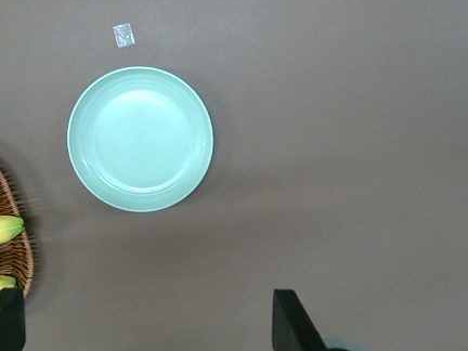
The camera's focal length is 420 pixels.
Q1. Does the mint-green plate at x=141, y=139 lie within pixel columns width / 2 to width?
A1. No

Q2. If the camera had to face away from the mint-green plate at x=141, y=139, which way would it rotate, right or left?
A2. Right

